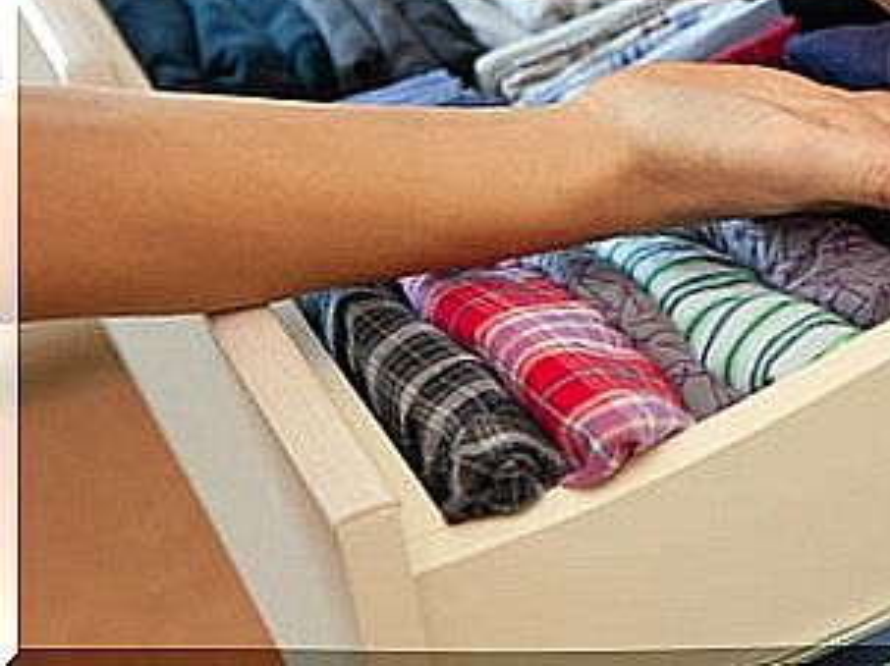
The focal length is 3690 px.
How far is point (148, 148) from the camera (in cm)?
122.0
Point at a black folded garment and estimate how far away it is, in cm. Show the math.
Pixel: (437, 405)
Edges: (325, 293), (531, 499)
Size in pixels = sqrt((531 - 325)**2 + (499 - 293)**2) = 291 px
True size ~ 9.7 cm
Depth = focal length * true size / size in pixels = 3690 * 9.7 / 291 = 123.0 cm
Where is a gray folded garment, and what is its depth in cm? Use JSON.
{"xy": [829, 263], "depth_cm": 131.6}
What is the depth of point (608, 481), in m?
1.172
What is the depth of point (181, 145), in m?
1.226
